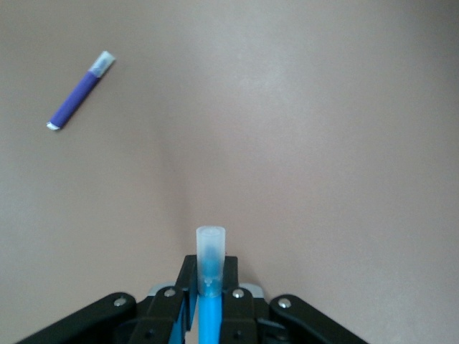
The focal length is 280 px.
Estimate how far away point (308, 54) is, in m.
0.343
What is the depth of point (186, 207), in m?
0.355
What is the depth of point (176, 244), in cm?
35.4
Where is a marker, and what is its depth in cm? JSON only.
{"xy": [104, 61], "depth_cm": 38.1}
